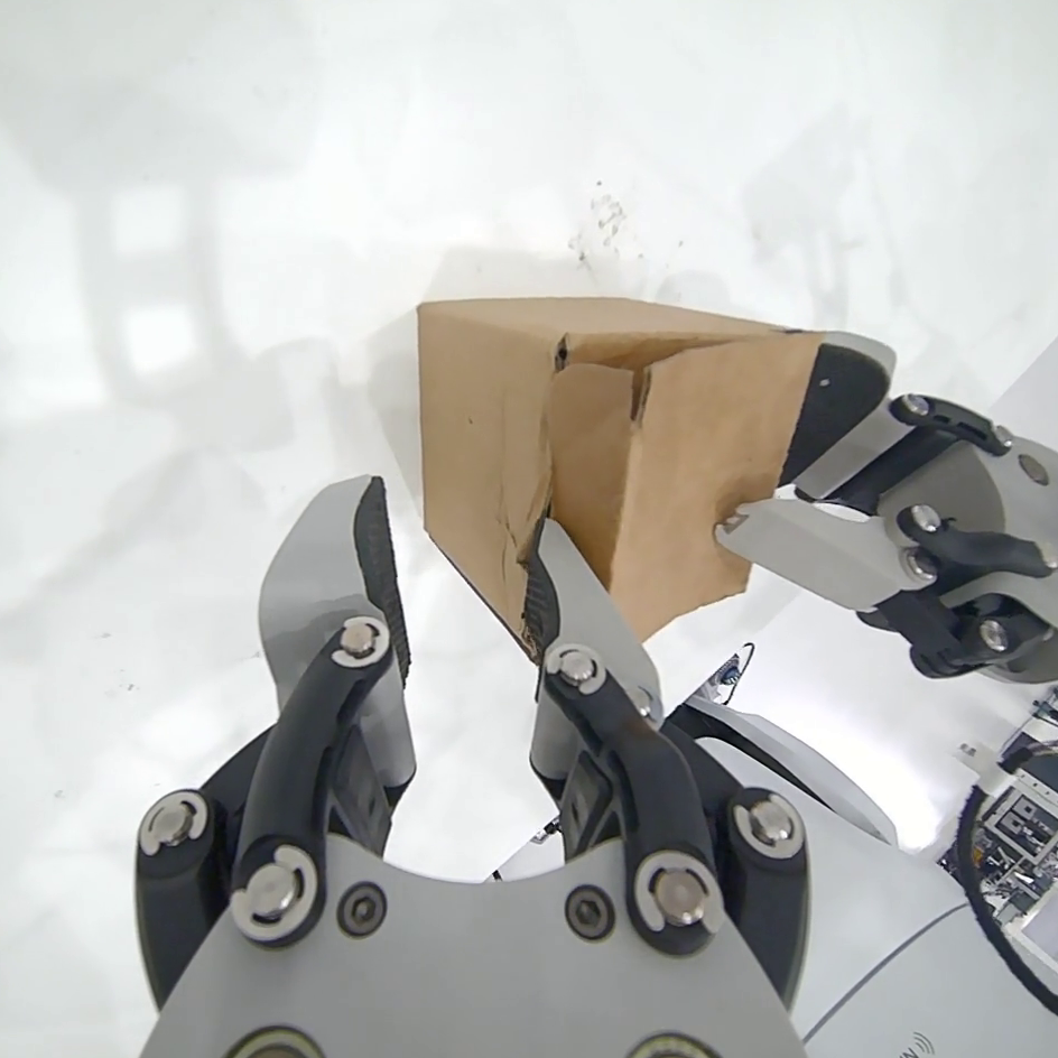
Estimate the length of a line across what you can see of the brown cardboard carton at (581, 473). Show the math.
Real size ≈ 10.7 cm
Opposite edges: (424, 477), (780, 468)
Apparent size = √((780 − 424)² + (477 − 468)²) = 356 px
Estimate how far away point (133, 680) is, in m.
0.182
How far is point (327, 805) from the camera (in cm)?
6.9
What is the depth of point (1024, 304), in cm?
32.2
